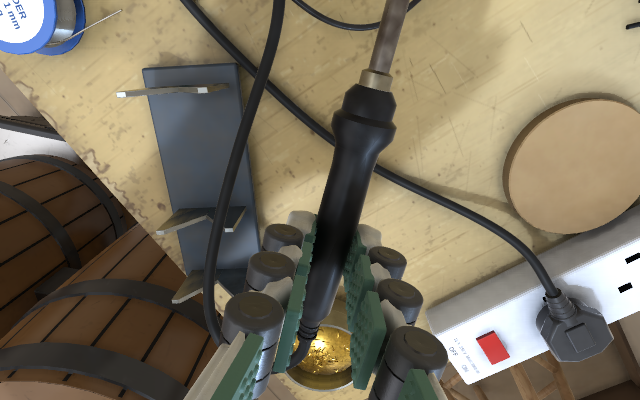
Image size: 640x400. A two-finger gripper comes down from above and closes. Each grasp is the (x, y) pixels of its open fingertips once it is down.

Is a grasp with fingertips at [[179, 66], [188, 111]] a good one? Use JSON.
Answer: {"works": true}

